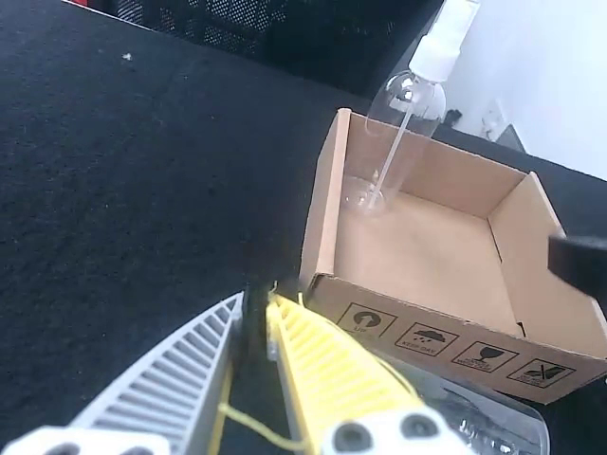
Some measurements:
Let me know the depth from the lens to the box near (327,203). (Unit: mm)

227 millimeters

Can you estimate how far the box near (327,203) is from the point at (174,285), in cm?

9.3 centimeters

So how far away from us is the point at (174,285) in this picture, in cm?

23.2 centimeters

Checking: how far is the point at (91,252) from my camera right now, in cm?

23.3 centimeters

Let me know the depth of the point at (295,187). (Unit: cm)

31.1 centimeters

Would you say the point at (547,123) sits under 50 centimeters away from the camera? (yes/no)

no

